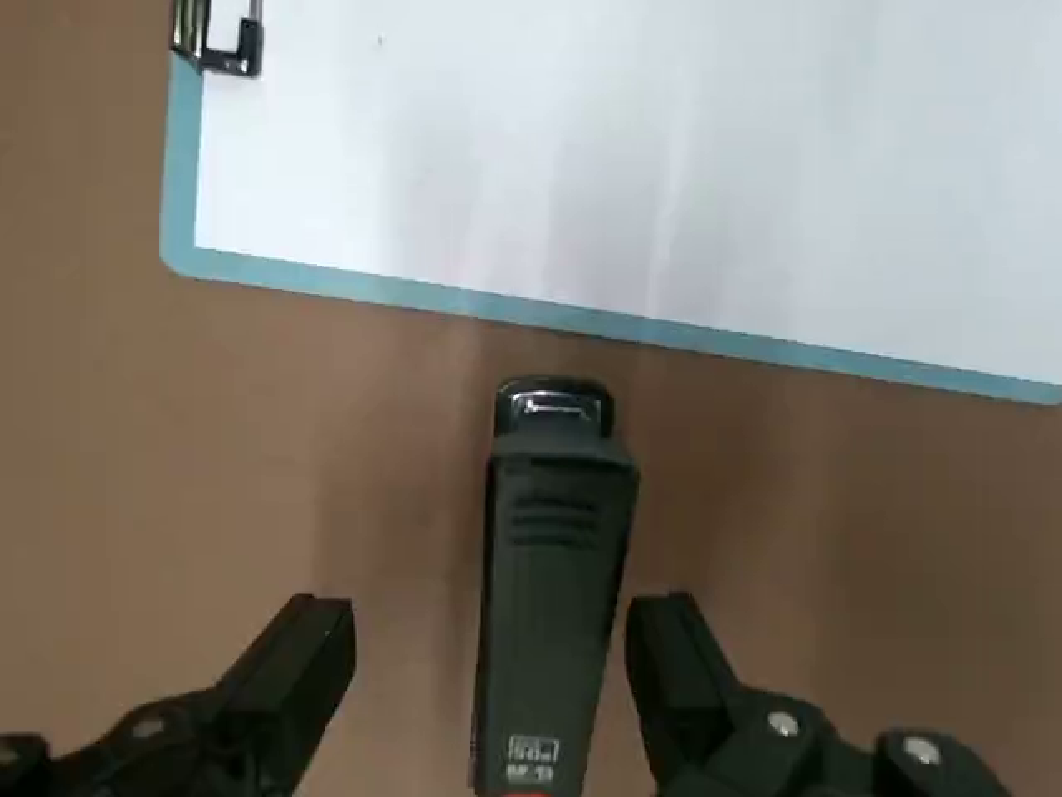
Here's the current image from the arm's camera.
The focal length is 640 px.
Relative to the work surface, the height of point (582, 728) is 0.063 m.
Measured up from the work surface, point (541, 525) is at 0.081 m.
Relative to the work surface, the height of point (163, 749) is 0.137 m.
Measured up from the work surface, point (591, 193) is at 0.000 m.
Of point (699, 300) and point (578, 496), point (578, 496) is higher.
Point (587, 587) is 0.077 m above the work surface.
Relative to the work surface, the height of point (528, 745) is 0.062 m.
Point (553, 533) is 0.081 m above the work surface.
